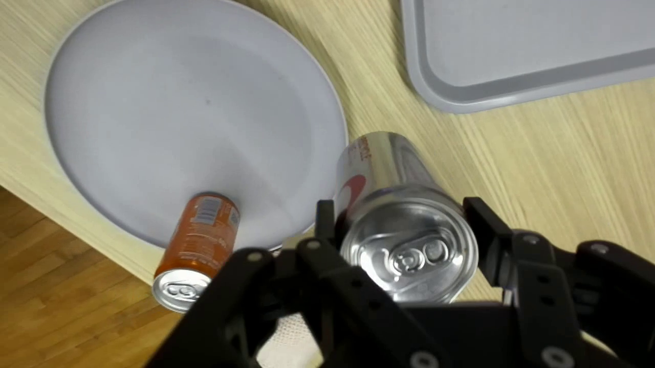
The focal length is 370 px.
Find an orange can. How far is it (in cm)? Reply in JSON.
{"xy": [204, 230], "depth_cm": 33.2}
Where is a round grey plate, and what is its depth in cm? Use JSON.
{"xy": [179, 112], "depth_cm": 33.3}
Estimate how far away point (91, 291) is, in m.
1.440
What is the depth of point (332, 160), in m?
0.361
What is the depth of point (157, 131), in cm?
34.1
